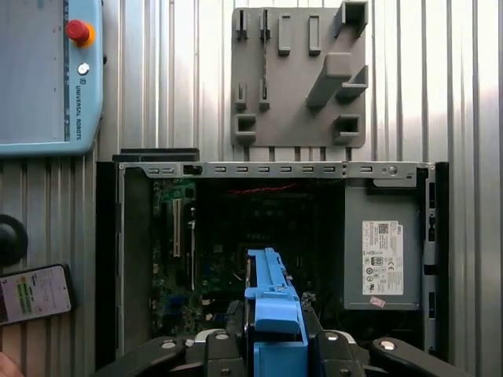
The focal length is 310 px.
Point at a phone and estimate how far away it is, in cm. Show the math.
Pixel: (35, 294)
Endpoints: (29, 269), (38, 318)
Size in pixels = √((38 − 29)² + (318 − 269)²) = 50 px
Physical size ≈ 7.9 cm
Distance = focal length × physical size / size in pixels = 310 × 7.9 / 50 = 49.0 cm
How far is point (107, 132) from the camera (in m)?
0.488
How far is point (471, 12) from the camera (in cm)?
47.8
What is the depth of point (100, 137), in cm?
48.8
